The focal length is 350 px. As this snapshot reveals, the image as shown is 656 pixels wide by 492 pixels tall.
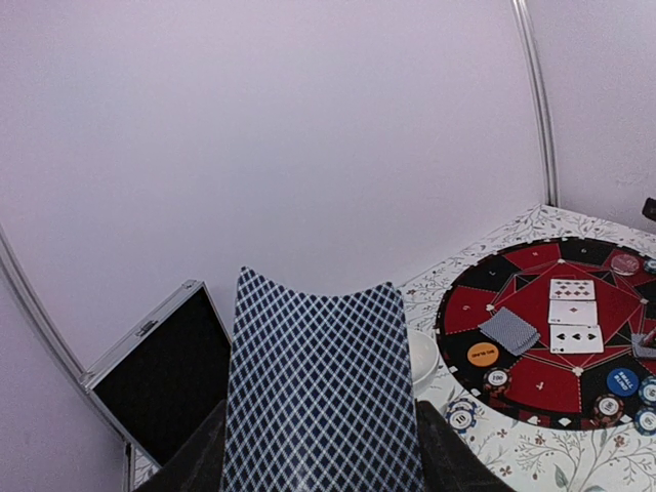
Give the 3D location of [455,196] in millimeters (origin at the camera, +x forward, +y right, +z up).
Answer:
(723, 285, 98)

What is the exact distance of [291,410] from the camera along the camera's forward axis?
8.6 cm

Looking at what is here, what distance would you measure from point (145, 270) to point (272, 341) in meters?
0.50

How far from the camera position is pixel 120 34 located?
40.6 centimetres

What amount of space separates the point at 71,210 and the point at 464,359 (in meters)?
0.65

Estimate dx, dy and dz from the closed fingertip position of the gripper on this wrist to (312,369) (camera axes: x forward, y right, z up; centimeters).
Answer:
(0.3, -0.4, 1.5)

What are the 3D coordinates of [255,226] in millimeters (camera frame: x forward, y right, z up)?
(573, -115, 25)

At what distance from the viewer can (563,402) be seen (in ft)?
1.13

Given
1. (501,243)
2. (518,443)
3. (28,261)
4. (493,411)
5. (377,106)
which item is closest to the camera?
(518,443)

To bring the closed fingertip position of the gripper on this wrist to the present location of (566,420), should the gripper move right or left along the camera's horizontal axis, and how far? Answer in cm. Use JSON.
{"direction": "right", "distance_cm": 29.5}

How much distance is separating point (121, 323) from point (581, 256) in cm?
88.3

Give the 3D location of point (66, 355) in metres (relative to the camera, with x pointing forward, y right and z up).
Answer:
(0.475, -0.454, -0.200)

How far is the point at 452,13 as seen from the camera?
605mm

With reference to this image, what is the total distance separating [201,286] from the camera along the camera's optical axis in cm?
42.9

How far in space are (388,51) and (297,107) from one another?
0.698 feet

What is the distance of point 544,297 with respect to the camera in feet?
1.73

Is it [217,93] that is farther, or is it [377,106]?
[377,106]

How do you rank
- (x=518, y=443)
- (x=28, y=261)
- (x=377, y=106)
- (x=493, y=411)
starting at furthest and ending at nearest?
(x=377, y=106), (x=28, y=261), (x=493, y=411), (x=518, y=443)

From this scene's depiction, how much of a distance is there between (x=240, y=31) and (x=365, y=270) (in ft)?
1.61

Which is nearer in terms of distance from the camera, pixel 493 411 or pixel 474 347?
pixel 493 411

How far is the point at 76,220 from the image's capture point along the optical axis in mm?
454

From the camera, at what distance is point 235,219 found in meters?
0.56

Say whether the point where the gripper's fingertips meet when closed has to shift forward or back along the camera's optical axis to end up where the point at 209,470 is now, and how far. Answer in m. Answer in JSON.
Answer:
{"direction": "back", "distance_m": 0.029}

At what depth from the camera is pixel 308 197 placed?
596mm

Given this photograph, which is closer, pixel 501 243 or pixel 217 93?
pixel 217 93

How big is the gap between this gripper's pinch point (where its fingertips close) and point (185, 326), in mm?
361

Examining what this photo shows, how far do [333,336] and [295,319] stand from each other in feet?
0.04
